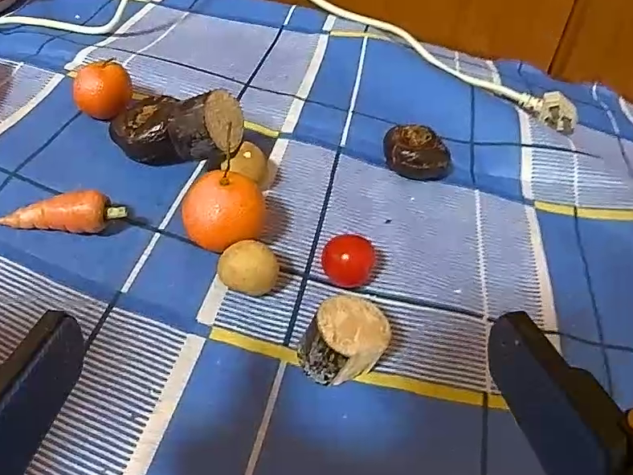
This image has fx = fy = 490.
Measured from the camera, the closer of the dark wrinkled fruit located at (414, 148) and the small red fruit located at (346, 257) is the small red fruit.
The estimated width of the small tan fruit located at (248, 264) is 2.7 centimeters.
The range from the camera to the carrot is 21.9 centimeters.
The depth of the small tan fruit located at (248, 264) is 20.9 centimeters.
